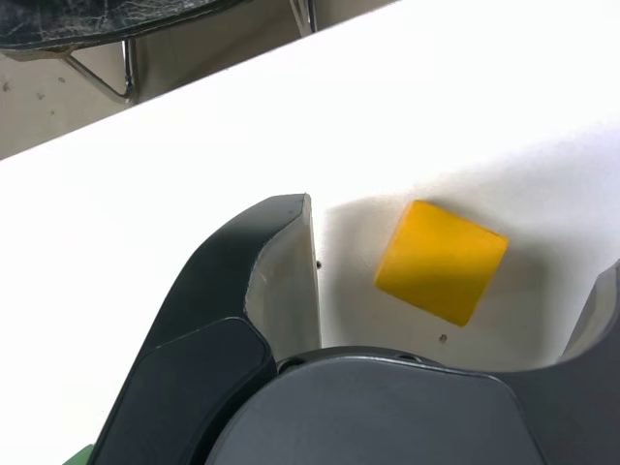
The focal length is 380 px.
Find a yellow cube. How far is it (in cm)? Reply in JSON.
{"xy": [441, 263], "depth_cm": 16.2}
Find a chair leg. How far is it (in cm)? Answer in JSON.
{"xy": [127, 66], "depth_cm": 98.4}
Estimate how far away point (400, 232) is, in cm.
16.9
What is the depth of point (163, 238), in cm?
21.6
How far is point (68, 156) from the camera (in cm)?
22.6
